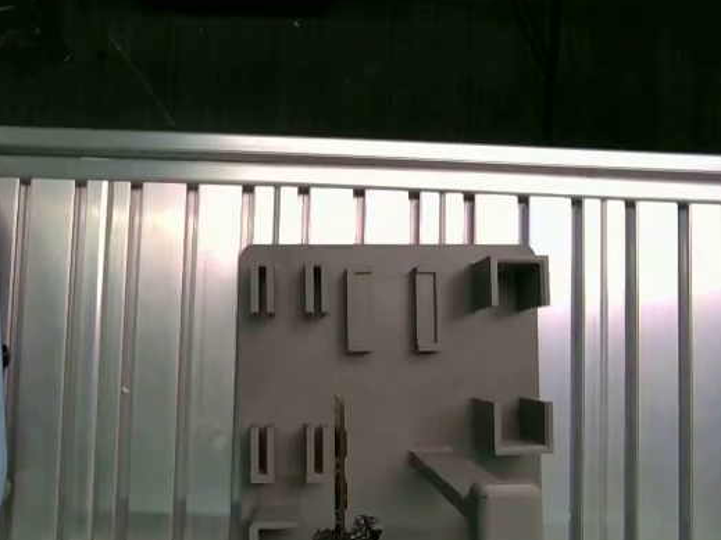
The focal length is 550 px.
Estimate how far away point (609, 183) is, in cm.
39.7
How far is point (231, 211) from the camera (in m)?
0.39
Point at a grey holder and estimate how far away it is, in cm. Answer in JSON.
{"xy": [421, 333], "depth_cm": 37.2}
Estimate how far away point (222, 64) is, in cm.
121.1
